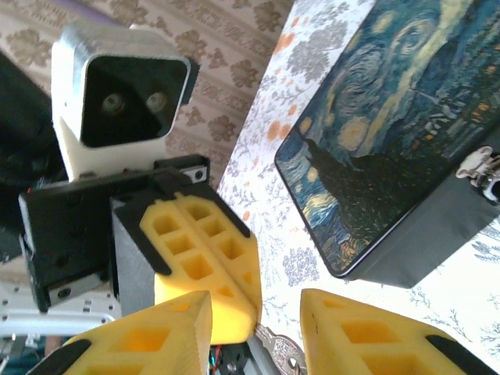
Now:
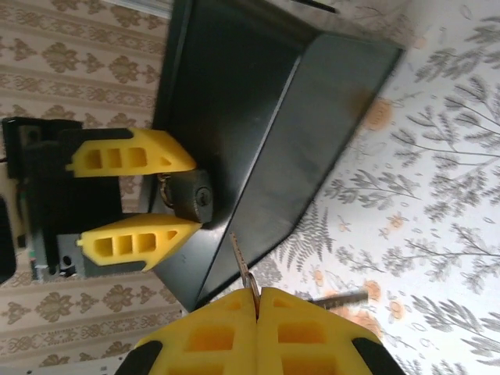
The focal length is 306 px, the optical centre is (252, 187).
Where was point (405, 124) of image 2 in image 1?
out of view
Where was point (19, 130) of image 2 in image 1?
moved
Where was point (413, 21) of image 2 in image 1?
out of view
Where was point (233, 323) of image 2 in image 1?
on the gripper
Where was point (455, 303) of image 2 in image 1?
out of view
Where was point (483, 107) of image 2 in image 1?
out of view
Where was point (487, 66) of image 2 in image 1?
out of view
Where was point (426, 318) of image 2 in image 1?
out of view
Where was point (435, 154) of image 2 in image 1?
out of view
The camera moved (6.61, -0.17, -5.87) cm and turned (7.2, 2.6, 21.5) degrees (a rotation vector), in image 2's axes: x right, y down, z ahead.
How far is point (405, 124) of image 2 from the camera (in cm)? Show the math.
Same point in image 1: out of view, so can't triangulate
Depth ≈ 25.3 cm
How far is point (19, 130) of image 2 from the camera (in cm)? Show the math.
Same point in image 1: it moved, so can't triangulate
Depth ≈ 16.7 cm
